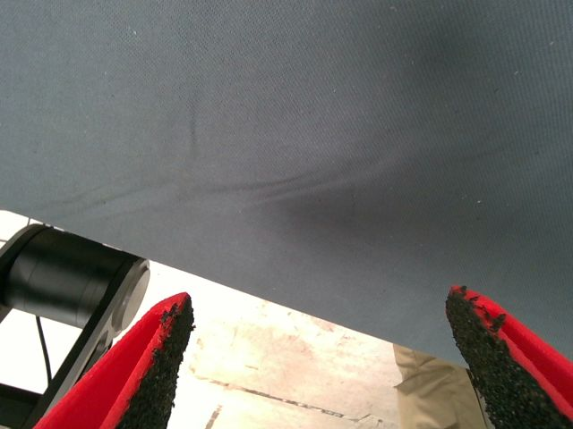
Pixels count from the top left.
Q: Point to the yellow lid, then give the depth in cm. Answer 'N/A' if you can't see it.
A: N/A
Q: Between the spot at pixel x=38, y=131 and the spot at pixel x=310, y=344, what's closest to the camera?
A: the spot at pixel x=38, y=131
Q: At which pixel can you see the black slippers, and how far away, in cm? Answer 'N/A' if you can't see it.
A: N/A
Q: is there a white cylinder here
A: no
